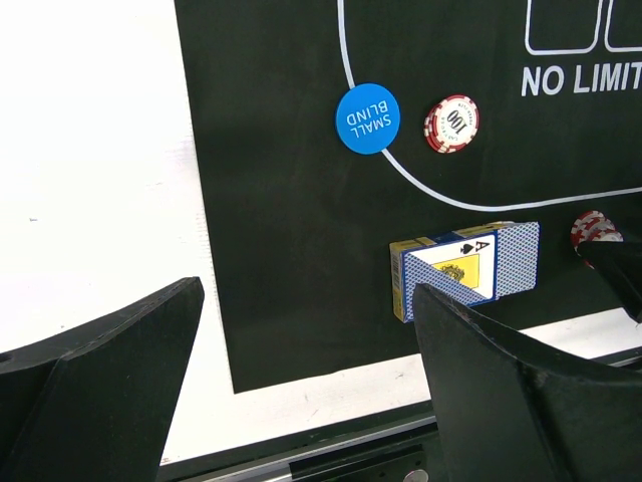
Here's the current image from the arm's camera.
the single red chip at <450, 122> / pixel <485, 135> distance (centimetres)	4
the deck at <465, 266> distance from lens (centimetres)	33
range to the single red chip at <450, 122> (centimetres)	30
distance the deck at <465, 266> to pixel <405, 444> (centimetres)	20
depth reading for pixel <405, 444> (centimetres)	40
camera proximity pixel <295, 266> vs pixel <523, 341>	pixel <523, 341>
